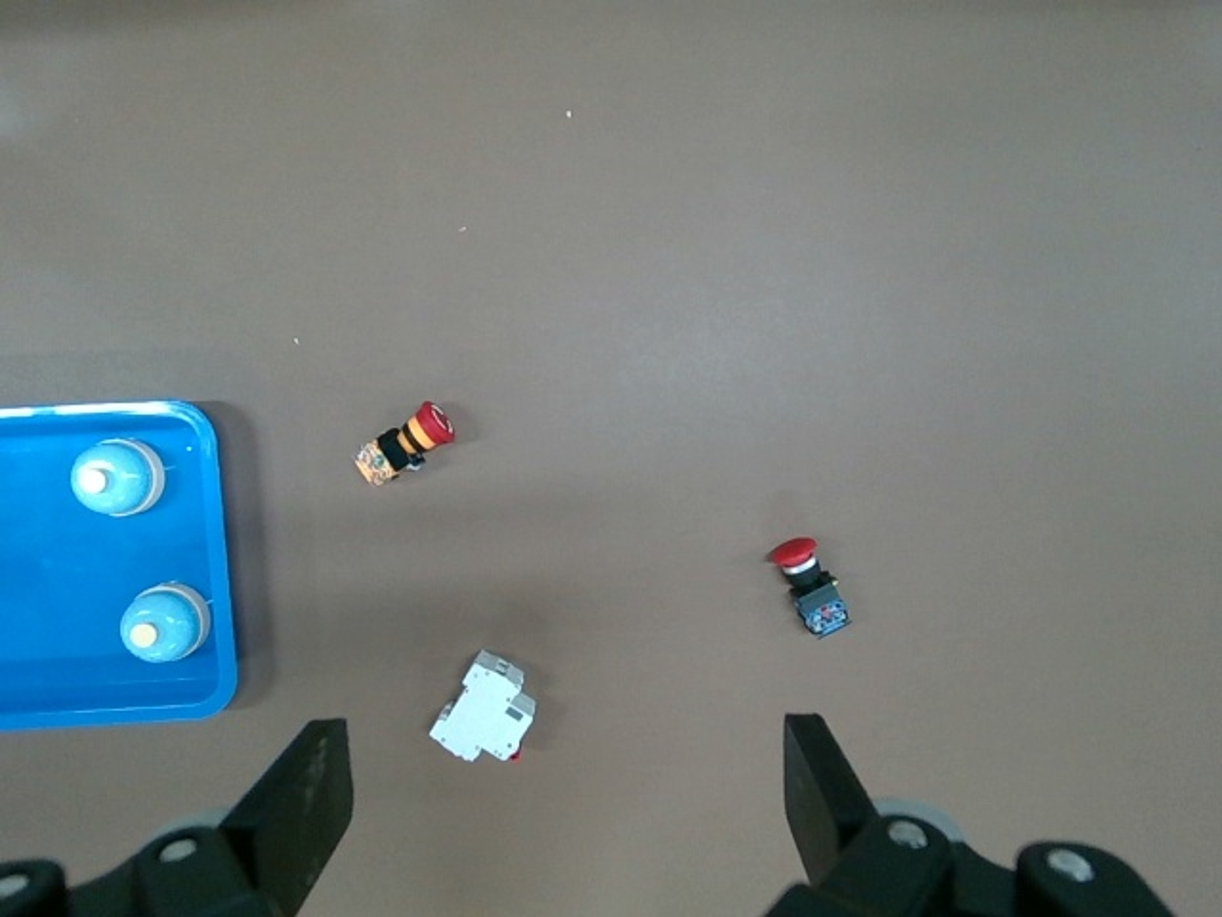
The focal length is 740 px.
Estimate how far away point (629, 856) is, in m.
0.65
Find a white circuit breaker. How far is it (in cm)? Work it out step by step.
Pixel: (489, 717)
Edge pixels: (463, 757), (517, 670)
Apparent size = √((517 - 463)² + (757 - 670)²) = 102 px
True size ≈ 8.3 cm
Depth = focal length × true size / apparent size = 740 × 8.3 / 102 = 60.2 cm
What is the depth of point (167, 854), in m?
0.10
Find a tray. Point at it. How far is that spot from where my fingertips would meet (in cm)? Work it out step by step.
Where the fingertips would meet: pixel (566, 730), depth ≈ 16.4 cm
Tray: pixel (73, 564), depth ≈ 62.6 cm
Ahead = object depth - fingertip depth = 62.6 - 16.4 = 46.2 cm
Right of the fingertips ≈ -45.3 cm
Down from the fingertips ≈ 2.8 cm
Straight-line distance = √(ahead² + right² + down²) = √(46.2² + (-45.3)² + 2.8²) = 64.8 cm
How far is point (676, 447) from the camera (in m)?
0.62
